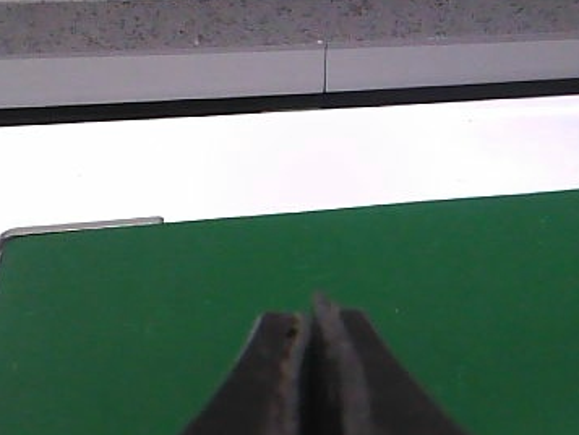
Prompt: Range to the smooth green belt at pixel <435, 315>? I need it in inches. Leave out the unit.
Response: 13.7

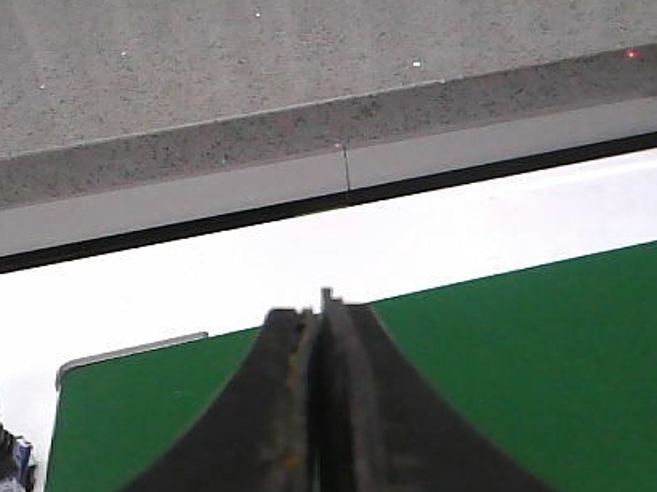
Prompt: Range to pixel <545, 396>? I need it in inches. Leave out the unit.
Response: 14.2

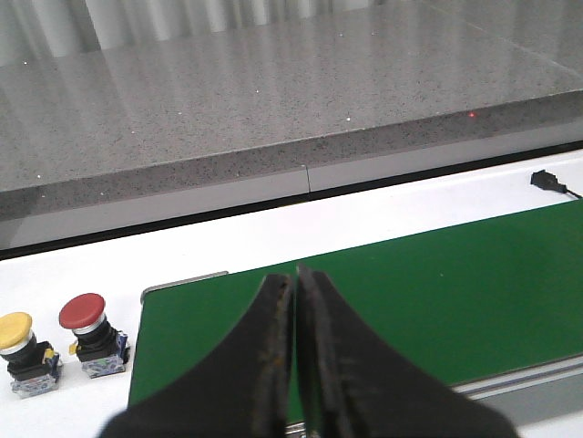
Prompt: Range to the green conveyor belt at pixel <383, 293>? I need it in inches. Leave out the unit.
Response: 14.4

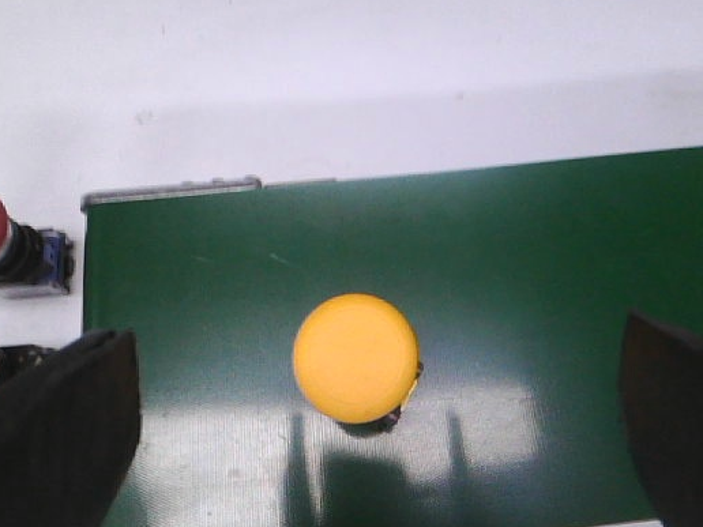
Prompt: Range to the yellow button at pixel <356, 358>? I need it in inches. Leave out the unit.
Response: 7.4

